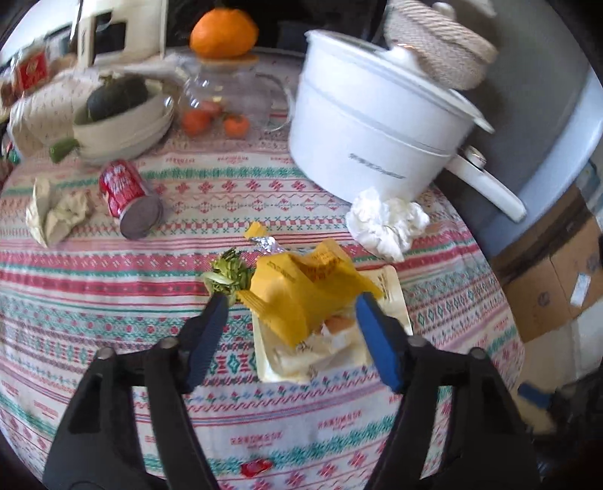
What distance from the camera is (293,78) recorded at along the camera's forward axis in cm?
32.9

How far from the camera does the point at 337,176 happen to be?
0.801 ft

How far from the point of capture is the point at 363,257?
0.791ft

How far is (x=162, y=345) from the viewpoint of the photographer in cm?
6.7

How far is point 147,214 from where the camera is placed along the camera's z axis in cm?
18.7

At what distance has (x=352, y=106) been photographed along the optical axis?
0.590 ft

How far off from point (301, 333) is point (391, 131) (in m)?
0.182

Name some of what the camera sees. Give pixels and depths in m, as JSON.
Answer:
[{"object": "cream paper tray", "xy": [392, 290], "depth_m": 0.215}, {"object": "yellow wrapper", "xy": [302, 286], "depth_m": 0.137}, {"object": "white pot", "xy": [369, 128], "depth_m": 0.187}, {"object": "patterned tablecloth", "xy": [113, 286], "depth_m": 0.162}]

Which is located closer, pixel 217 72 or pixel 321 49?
pixel 321 49

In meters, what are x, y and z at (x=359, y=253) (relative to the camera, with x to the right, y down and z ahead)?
(0.073, 0.017, 0.243)

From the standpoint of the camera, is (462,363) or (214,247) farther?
(214,247)

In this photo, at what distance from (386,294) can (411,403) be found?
0.179 m

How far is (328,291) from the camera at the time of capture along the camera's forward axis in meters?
0.149

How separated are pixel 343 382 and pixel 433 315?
132mm

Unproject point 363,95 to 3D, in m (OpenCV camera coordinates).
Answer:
(0.061, -0.123, 0.167)

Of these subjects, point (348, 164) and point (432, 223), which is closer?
point (348, 164)

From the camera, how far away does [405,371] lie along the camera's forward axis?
0.062 m

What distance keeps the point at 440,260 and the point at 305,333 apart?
235 mm
